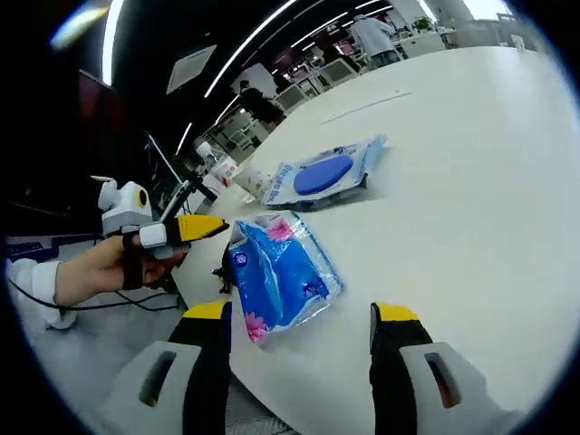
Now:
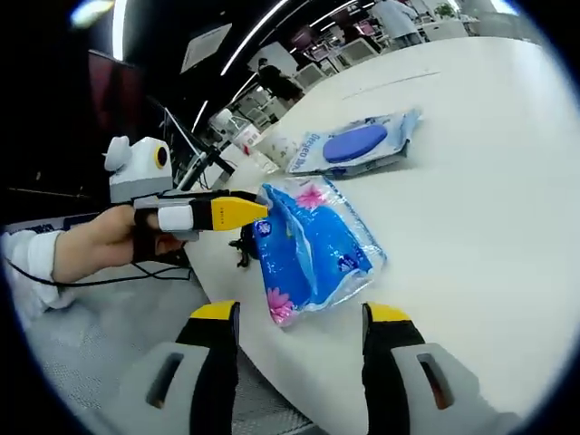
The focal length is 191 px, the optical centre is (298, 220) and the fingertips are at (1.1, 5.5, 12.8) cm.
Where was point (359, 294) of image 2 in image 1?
[317, 317]
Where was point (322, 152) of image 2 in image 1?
[293, 184]
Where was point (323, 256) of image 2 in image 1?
[289, 284]
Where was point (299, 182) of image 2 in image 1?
[269, 217]
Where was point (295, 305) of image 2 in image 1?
[269, 327]
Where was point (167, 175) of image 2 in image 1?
[147, 214]
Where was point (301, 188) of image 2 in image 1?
[271, 223]
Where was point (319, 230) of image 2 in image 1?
[286, 261]
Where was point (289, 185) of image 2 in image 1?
[260, 220]
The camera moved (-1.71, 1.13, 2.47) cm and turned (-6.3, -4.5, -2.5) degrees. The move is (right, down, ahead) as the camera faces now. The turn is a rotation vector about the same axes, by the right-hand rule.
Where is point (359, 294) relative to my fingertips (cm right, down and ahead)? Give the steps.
Same point in image 1: (317, 317)
Lens distortion: too large to triangulate
Estimated depth ≈ 13.0 cm
Right of the camera ≈ 4.5 cm
Down from the camera ≈ 5.5 cm
Offset = (right, down, depth) - fingertips = (4.5, 5.5, 13.0) - (1.1, 5.5, 12.8) = (3.4, 0.0, 0.2) cm
If I closed now, would that point be between the fingertips? maybe
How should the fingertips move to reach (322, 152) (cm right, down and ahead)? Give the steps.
Same point in image 1: (293, 184)
Lens distortion: too large to triangulate
Estimated depth ≈ 29.6 cm
Right of the camera ≈ 3.8 cm
Down from the camera ≈ -11.1 cm
Offset = (right, down, depth) - fingertips = (3.8, -11.1, 29.6) - (1.1, 5.5, 12.8) = (2.7, -16.6, 16.8) cm
If I closed now, would that point be between the fingertips? no
